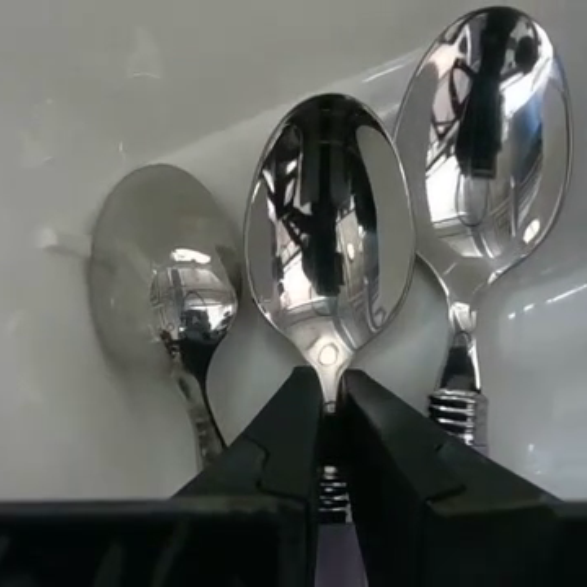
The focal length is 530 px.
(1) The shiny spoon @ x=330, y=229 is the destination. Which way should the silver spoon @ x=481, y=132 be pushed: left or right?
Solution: left
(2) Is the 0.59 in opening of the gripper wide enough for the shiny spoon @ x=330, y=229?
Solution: No.
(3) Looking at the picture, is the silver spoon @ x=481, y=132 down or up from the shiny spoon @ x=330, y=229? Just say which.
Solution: up
